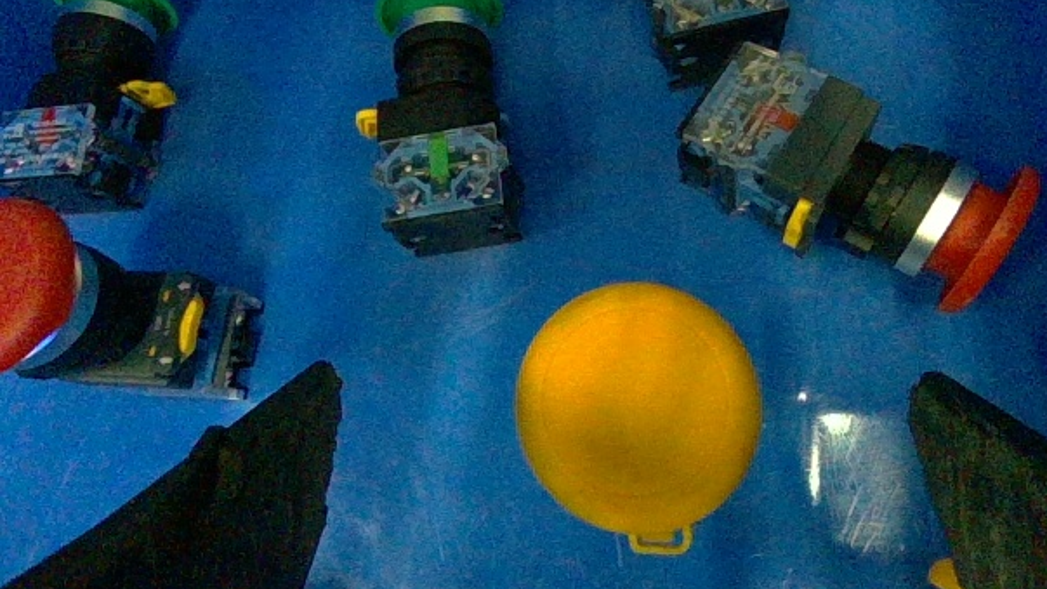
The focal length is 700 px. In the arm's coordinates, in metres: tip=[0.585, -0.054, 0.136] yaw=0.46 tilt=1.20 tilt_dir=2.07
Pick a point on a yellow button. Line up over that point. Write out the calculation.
Yellow button: pixel (638, 405)
Spot straight below the gripper: (615, 380)
Error right in the picture ~ 0.004 m
Error up in the picture ~ -0.004 m
Picture right, in the arm's axes = (cos(yaw), sin(yaw)) = (cos(0.46), sin(0.46)) = (0.896, 0.444)
Picture up, in the arm's axes = (-sin(yaw), cos(yaw)) = (-0.444, 0.896)
Move = error right * picture right + error up * picture up = 0.004 * (0.896, 0.444) + (-0.004) * (-0.444, 0.896) = (0.005, -0.002) m
Target = tip + move = (0.585, -0.054) + (0.005, -0.002) = (0.590, -0.056) m
Length of the move = sqrt(0.005**2 + (-0.002)**2) = 0.005 m
Lined up to begin with (within 0.02 m)? 0.005 < 0.02, so yes
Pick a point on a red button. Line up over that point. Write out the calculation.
Red button: pixel (902, 200)
Spot straight below the gripper: (615, 380)
Error right in the picture ~ 0.066 m
Error up in the picture ~ 0.055 m
Picture right, in the arm's axes = (cos(yaw), sin(yaw)) = (cos(0.46), sin(0.46)) = (0.896, 0.444)
Picture up, in the arm's axes = (-sin(yaw), cos(yaw)) = (-0.444, 0.896)
Move = error right * picture right + error up * picture up = 0.066 * (0.896, 0.444) + 0.055 * (-0.444, 0.896) = (0.035, 0.079) m
Target = tip + move = (0.585, -0.054) + (0.035, 0.079) = (0.620, 0.025) m
Length of the move = sqrt(0.035**2 + 0.079**2) = 0.086 m
Lined up to begin with (within 0.02 m)? 0.086 >= 0.02, so no
